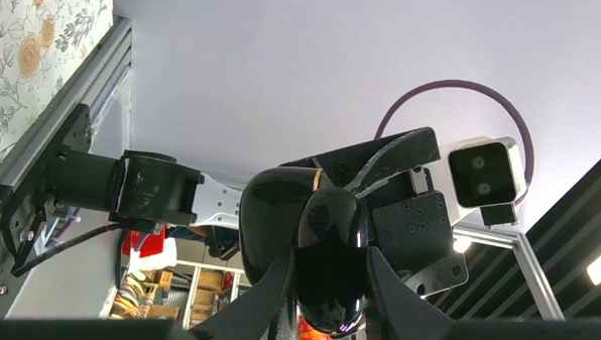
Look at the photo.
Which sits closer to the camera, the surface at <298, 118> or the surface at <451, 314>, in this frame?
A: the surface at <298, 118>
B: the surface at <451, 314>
A
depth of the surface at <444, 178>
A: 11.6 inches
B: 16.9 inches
A
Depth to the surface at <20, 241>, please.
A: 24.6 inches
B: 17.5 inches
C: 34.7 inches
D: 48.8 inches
B
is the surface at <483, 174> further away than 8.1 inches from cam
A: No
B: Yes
B
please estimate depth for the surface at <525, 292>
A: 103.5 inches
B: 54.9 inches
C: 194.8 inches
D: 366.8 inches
A
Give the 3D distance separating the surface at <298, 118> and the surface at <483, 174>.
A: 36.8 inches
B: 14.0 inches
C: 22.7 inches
C
